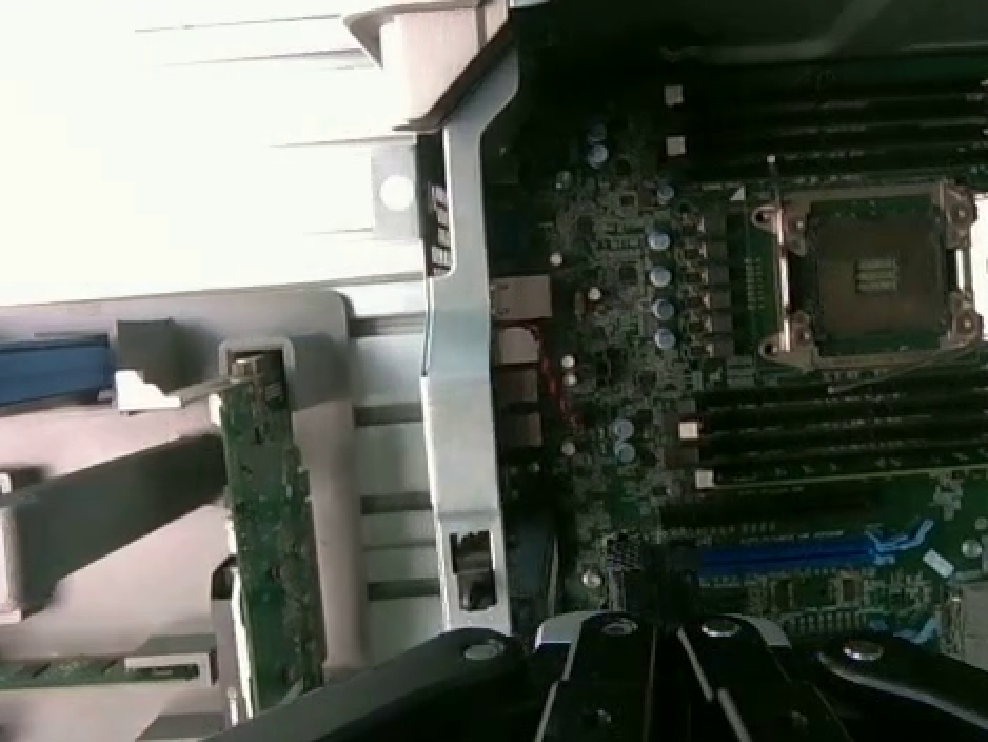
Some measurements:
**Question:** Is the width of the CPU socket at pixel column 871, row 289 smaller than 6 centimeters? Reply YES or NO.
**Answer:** NO

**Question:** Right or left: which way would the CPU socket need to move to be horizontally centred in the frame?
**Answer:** Left

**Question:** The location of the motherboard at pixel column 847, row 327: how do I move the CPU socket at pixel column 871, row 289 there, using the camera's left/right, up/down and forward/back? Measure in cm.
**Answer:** Left 1.0 centimeters, down 1.6 centimeters, forward 0.0 centimeters

